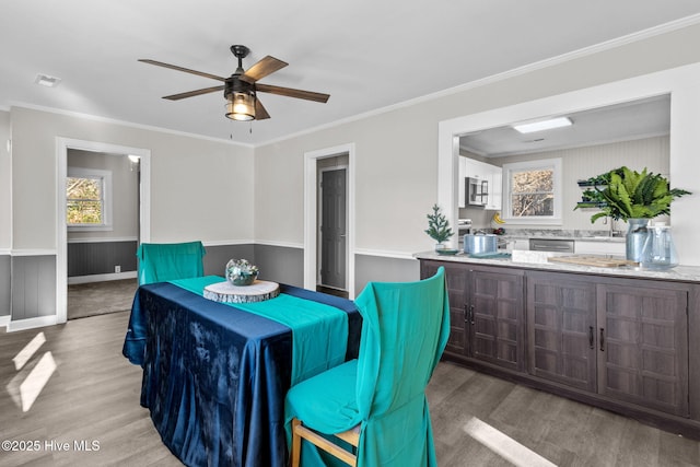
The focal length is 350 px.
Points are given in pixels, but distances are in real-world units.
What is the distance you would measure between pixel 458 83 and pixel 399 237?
1618 millimetres

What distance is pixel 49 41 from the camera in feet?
8.20

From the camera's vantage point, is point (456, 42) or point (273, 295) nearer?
point (273, 295)

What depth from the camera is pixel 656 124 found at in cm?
432

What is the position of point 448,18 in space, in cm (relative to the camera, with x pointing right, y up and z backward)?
(63, 137, -222)

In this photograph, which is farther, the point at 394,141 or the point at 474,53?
the point at 394,141

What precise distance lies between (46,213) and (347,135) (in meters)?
3.61

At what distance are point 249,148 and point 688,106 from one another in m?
5.32

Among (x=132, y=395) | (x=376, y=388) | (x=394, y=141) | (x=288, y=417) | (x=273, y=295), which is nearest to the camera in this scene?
(x=376, y=388)

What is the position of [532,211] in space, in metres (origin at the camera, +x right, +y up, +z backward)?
(3.07, 0.37, -5.89)

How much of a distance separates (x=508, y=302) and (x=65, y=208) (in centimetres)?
488

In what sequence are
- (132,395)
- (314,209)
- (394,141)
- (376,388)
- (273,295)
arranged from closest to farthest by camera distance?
(376,388)
(273,295)
(132,395)
(394,141)
(314,209)

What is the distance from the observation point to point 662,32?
229cm

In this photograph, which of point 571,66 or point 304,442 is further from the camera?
point 571,66

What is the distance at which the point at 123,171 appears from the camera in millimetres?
6883

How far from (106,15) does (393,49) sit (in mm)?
1900

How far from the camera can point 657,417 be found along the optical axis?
210cm

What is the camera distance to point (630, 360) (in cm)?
217

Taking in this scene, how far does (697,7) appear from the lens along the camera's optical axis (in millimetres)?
2082

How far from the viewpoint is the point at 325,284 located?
6.41 m

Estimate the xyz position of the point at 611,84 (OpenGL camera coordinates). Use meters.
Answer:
(1.86, 1.06, -2.48)

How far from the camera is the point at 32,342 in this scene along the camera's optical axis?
348 centimetres

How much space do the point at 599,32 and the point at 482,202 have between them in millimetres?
3266
